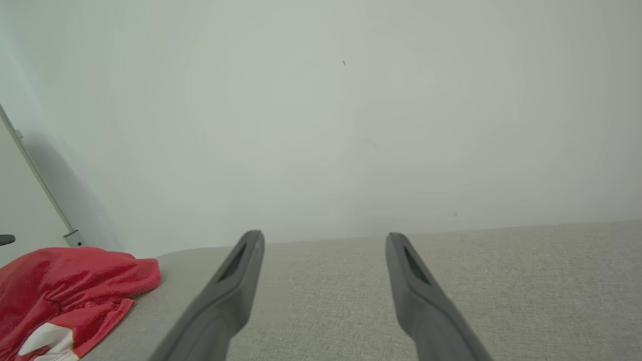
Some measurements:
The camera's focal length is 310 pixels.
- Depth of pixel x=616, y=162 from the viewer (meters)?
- Roughly 0.482 m.
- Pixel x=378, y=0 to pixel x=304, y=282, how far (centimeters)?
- Best guess: 47.1 cm.
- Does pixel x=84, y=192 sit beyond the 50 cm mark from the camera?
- yes
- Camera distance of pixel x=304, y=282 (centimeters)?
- Roughly 34.7 cm from the viewpoint.
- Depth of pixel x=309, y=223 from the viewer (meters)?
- Looks like 0.763 m.
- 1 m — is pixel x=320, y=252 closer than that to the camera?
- yes
